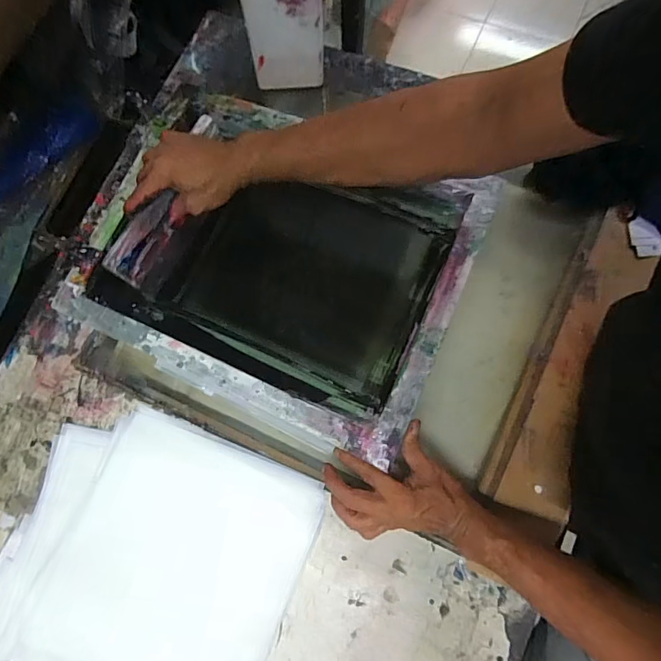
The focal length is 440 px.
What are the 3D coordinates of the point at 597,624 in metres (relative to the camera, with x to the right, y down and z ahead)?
(0.212, 0.236, 0.357)

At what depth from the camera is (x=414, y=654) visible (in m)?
0.46

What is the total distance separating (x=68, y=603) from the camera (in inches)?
17.64

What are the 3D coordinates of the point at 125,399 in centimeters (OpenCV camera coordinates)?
(-26.3, 8.8, 53.3)

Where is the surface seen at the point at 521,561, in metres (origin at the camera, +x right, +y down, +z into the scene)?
(0.174, 0.213, 0.407)

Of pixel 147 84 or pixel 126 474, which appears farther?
pixel 147 84

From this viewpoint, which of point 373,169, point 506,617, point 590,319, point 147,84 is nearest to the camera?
point 373,169

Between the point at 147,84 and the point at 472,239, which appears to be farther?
the point at 147,84

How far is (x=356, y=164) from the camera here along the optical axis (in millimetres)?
422

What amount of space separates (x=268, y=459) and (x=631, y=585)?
0.35 metres

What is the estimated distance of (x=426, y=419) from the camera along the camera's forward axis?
22.20 inches

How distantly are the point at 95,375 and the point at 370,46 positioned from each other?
161.3 cm

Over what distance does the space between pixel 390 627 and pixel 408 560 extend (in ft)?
0.23

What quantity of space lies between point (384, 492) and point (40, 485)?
41.7 centimetres

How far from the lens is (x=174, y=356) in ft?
1.61

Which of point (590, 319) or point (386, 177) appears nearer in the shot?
point (386, 177)

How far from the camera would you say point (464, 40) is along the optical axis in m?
1.86

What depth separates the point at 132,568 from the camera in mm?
474

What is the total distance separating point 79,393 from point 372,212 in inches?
17.38

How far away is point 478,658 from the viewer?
46.0 cm

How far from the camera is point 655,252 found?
561 millimetres

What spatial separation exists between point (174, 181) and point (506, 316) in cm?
43.2

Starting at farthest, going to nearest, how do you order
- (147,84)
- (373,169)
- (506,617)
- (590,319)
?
(147,84) → (590,319) → (506,617) → (373,169)
